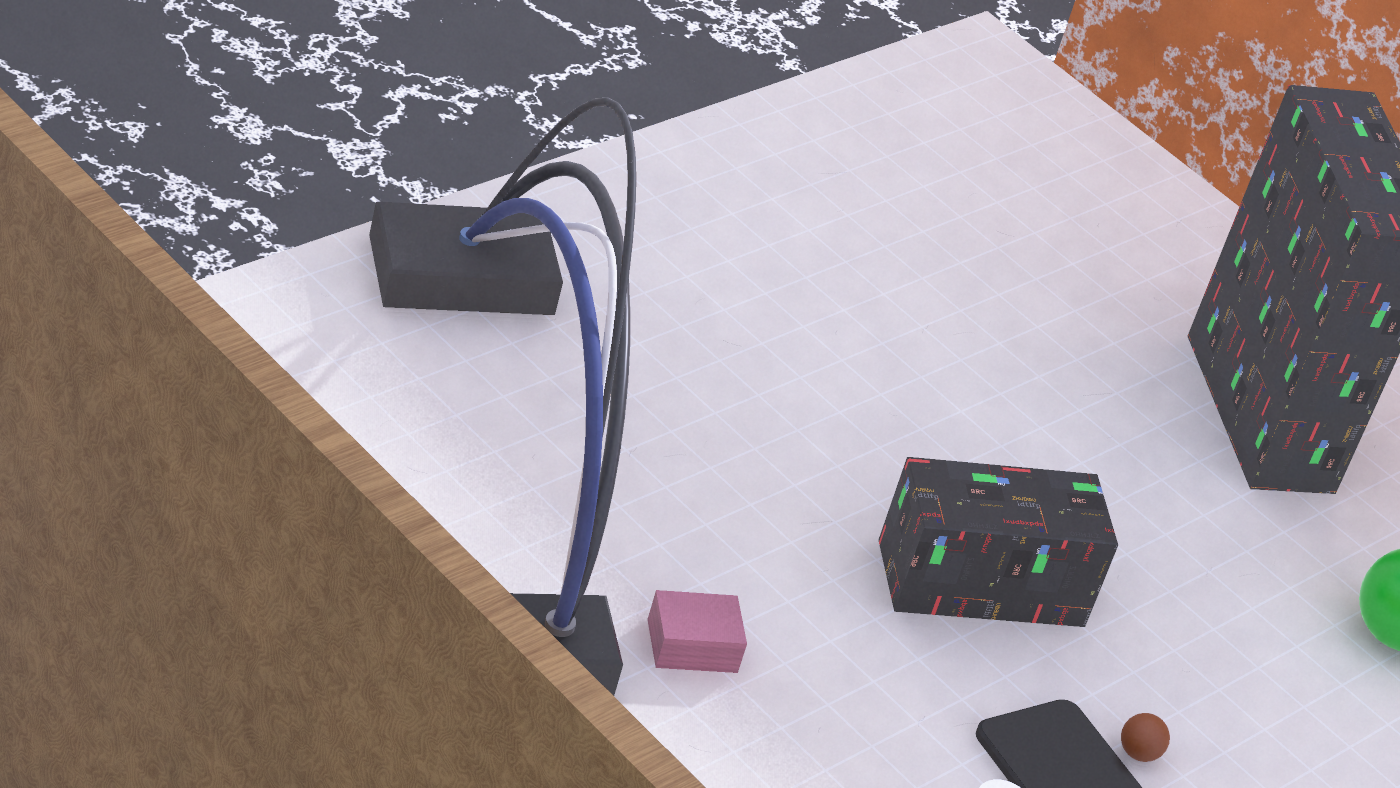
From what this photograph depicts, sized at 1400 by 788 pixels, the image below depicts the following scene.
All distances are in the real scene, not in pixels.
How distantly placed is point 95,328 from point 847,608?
549 mm

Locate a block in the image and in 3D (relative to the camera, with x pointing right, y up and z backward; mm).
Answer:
[697, 631], at (-1, -139, -2008)

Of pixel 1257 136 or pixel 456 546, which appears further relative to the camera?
pixel 1257 136

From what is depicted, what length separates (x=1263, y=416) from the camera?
2252 mm

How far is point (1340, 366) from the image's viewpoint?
2.204m

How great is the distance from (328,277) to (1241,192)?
2.679 feet

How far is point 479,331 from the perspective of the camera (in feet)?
7.265

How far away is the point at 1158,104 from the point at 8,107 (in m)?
1.195

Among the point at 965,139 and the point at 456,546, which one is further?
the point at 965,139

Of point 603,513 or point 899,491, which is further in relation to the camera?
point 899,491

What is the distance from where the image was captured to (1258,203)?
227.9cm

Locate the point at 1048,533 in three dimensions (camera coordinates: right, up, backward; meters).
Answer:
(0.211, -0.084, -2.072)

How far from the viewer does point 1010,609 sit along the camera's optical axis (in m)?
2.106

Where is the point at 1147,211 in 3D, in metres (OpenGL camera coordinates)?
(0.325, 0.133, -2.488)

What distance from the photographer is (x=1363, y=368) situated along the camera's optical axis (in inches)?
86.94

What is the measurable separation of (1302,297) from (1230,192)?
50.1 centimetres

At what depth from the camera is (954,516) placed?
206.5cm

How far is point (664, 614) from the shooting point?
2013 mm
